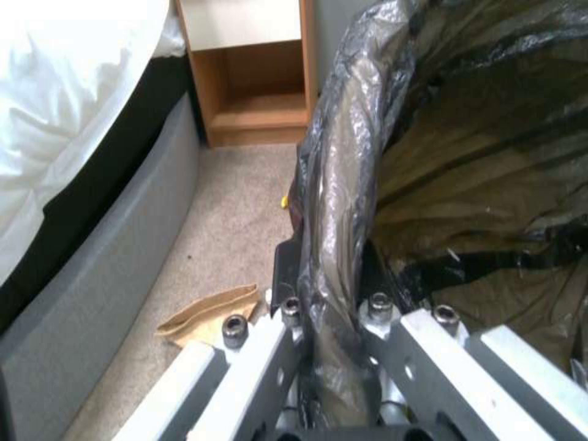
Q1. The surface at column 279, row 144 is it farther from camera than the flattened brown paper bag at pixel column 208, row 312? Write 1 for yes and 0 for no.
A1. 1

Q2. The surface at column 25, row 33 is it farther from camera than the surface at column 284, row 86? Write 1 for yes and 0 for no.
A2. 0

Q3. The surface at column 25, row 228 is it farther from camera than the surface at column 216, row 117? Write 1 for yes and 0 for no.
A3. 0

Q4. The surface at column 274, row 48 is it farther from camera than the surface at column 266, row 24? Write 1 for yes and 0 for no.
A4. 1

